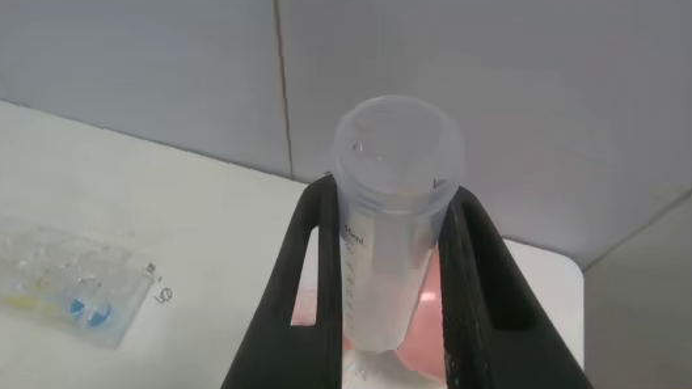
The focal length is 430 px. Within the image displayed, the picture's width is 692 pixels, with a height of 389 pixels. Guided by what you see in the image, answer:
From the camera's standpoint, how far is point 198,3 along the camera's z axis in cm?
38.2

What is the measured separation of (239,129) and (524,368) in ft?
1.597

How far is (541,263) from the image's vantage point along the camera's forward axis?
523mm

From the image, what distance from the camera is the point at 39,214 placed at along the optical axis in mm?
528

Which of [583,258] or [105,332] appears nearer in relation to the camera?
[105,332]

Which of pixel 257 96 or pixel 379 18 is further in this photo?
pixel 257 96

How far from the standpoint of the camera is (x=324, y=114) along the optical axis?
453 mm

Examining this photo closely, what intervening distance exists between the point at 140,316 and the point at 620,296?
24.22 inches

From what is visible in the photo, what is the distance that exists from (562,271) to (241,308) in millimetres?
390

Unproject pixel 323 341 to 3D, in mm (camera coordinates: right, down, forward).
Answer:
(-4, 27, 77)

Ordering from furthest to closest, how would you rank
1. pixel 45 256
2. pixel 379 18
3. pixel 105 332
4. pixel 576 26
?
pixel 45 256
pixel 105 332
pixel 379 18
pixel 576 26

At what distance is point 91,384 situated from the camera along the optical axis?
1.385ft

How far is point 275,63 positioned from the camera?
1.362 ft

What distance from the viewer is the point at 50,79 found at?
1.790 feet

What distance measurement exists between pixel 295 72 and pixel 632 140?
0.310 m

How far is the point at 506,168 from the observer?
0.437 metres

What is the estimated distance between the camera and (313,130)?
47.8 cm

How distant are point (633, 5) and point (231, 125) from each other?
40.6 cm

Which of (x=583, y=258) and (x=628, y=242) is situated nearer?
(x=628, y=242)

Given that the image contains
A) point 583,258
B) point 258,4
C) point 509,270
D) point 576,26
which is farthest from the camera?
point 583,258

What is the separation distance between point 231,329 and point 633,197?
1.439 ft

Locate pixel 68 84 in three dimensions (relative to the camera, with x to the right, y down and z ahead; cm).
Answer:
(-34.9, -13.8, 54.2)

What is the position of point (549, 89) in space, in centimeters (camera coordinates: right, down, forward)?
(16.7, -8.6, 34.8)
